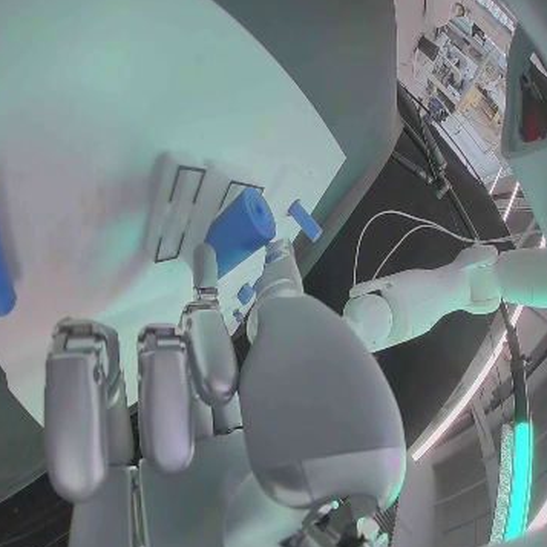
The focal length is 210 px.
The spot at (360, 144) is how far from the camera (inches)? About 12.6 in.
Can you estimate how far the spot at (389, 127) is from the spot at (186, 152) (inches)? approx 18.6 in
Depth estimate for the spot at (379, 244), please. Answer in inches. 27.1 in from the camera.
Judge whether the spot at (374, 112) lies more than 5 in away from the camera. Yes.
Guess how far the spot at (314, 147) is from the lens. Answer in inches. 8.4 in or so.
